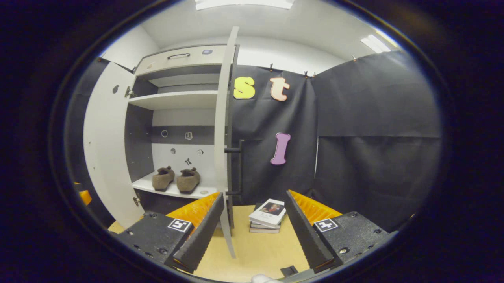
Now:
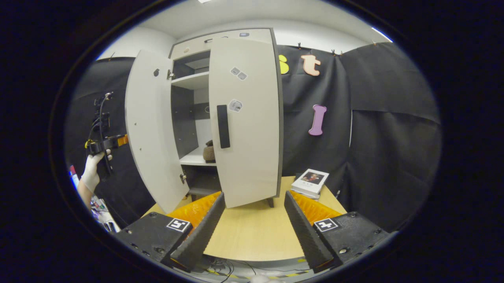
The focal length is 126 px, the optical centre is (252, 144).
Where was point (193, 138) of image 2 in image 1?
[148, 162]
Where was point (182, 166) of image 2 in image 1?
[135, 190]
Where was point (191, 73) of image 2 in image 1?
[152, 92]
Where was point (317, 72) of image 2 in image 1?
[284, 97]
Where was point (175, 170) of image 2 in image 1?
[129, 192]
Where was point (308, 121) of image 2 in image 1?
[270, 150]
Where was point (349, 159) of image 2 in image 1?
[315, 186]
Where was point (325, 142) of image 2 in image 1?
[289, 170]
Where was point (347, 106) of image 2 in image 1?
[313, 133]
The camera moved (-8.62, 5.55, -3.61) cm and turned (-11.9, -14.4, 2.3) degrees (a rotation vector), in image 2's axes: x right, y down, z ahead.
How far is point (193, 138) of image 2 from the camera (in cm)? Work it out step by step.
Same point in image 1: (148, 162)
Lens distortion: too large to triangulate
Depth ~ 74.4 cm
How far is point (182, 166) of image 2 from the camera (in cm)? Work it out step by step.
Same point in image 1: (135, 190)
Lens distortion: too large to triangulate
Depth ~ 57.5 cm
